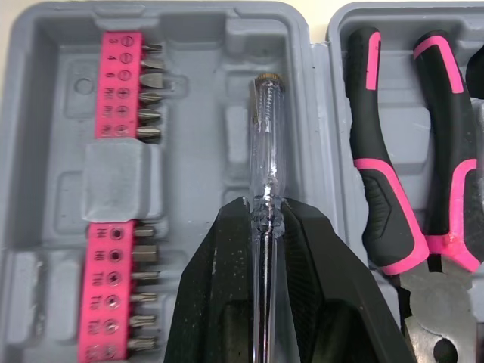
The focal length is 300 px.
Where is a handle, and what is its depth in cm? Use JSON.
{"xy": [394, 240], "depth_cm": 10.8}
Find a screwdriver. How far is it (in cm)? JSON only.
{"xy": [268, 168], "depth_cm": 10.9}
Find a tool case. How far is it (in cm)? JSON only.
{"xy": [175, 181], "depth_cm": 11.7}
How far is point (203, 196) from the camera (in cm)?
11.6
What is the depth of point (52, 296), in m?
0.105
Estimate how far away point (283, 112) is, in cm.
12.0
